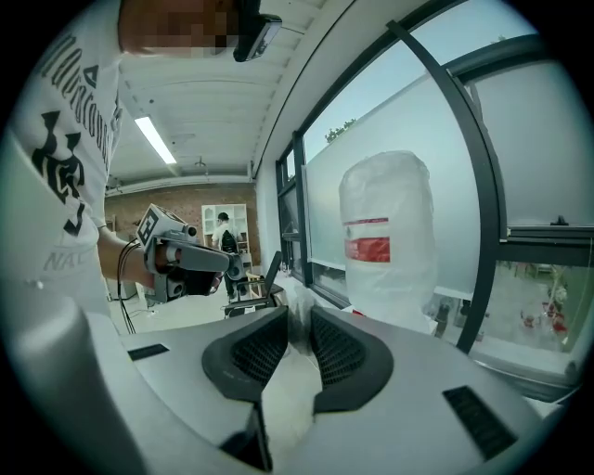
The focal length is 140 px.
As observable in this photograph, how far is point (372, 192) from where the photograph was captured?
0.947ft

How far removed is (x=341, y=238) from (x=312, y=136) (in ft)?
4.502

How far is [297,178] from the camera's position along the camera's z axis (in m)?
1.801

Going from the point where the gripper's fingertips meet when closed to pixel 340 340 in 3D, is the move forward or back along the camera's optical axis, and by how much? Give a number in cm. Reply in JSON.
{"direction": "back", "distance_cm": 4.2}

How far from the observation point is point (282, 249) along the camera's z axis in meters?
2.718

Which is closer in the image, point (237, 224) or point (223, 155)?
point (223, 155)

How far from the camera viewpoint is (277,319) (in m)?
0.089

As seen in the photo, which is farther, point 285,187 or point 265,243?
point 265,243

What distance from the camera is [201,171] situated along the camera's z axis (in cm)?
283.3

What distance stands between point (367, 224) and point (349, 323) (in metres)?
0.277

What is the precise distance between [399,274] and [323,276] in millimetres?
1563

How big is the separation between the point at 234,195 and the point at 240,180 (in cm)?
41.2

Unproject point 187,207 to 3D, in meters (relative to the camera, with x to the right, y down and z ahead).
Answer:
(-2.708, -0.757, 2.757)

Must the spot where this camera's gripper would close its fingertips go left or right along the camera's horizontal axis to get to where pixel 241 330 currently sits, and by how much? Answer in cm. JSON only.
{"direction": "left", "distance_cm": 2.4}

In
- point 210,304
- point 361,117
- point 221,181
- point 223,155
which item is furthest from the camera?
point 221,181

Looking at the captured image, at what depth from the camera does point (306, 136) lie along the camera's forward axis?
168.9 centimetres

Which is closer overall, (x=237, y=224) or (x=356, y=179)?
(x=356, y=179)

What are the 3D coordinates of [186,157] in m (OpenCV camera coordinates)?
(-2.358, -1.691, 2.155)

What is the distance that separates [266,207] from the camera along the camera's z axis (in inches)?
103.38

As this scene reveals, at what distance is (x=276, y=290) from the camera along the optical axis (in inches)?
70.52

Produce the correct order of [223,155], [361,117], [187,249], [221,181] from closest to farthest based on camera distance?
[187,249], [361,117], [223,155], [221,181]

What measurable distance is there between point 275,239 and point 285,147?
1.721m

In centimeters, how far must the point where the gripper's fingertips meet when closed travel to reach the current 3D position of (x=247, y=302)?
130.8

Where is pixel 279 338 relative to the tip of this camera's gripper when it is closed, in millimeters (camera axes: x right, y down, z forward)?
(-8, 18, -19)

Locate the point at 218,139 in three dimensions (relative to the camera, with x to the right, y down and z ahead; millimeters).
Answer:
(-1456, -1774, 1965)

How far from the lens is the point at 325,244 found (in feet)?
5.087

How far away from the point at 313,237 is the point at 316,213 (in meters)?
0.323
